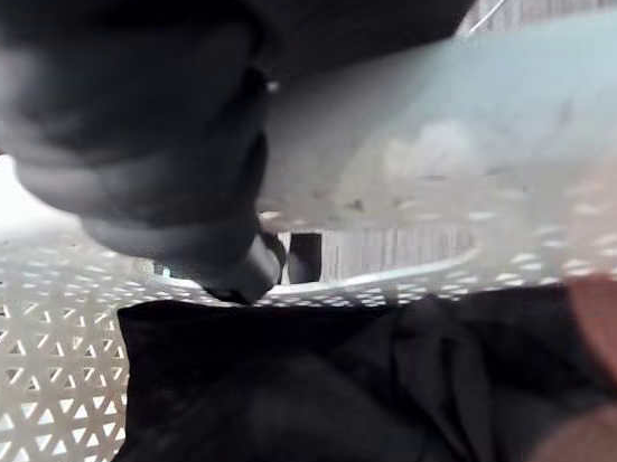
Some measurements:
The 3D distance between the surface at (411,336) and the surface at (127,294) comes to 15 centimetres.
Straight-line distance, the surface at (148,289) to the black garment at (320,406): 10 centimetres.
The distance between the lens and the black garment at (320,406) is 15 centimetres.
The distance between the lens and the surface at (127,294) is 18 centimetres.
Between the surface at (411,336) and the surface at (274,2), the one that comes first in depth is the surface at (274,2).
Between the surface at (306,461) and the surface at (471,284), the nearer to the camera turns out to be the surface at (306,461).
